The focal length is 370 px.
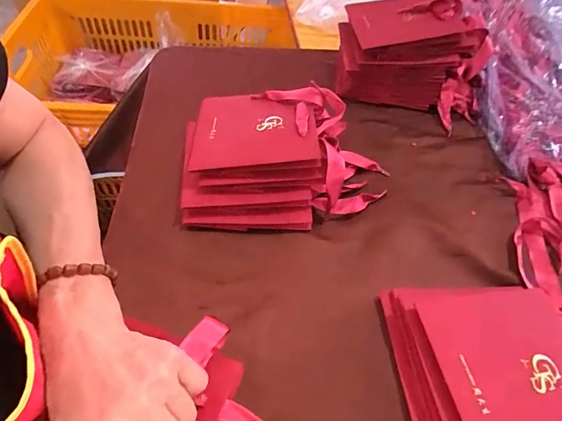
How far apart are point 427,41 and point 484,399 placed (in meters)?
0.430

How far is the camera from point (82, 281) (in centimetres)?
26.1

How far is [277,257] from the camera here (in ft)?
1.284

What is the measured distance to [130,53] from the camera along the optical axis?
41.74 inches

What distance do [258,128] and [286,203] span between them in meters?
0.095

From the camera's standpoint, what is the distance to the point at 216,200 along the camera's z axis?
39.1 centimetres

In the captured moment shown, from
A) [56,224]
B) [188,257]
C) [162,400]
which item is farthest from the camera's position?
[188,257]

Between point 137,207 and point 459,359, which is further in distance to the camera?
point 137,207

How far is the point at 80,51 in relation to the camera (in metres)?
1.005

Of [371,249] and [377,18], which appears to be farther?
[377,18]

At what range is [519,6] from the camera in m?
0.595

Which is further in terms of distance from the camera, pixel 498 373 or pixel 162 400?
pixel 498 373

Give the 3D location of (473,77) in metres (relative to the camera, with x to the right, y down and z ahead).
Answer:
(0.290, -0.202, 0.557)

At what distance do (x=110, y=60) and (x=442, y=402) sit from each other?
3.601ft

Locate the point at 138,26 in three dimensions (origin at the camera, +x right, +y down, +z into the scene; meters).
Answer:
(-0.397, -0.516, 1.004)

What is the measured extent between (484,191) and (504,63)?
0.211 m

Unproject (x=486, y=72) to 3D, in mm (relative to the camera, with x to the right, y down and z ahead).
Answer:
(312, -210, 561)

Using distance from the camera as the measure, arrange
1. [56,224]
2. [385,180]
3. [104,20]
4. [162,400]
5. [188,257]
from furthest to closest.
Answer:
[104,20], [385,180], [188,257], [56,224], [162,400]

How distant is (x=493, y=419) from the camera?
0.913 ft

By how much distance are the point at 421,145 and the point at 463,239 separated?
15.8 centimetres

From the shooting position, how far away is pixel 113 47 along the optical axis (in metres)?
1.054

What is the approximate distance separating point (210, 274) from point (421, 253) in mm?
231

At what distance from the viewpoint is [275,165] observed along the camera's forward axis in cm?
38.3
